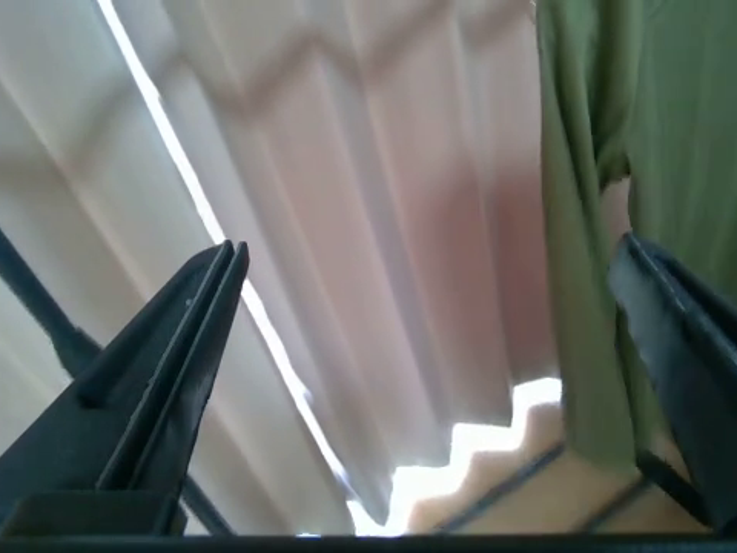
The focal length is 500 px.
the depth at the spot at pixel 317,496? 93.9 cm.
the depth at the spot at pixel 106,200? 55.8 cm.
the depth at the spot at pixel 489,490? 107.1 cm.
the depth at the spot at pixel 641,295? 14.0 cm.
the depth at the spot at pixel 231,62? 56.3 cm.
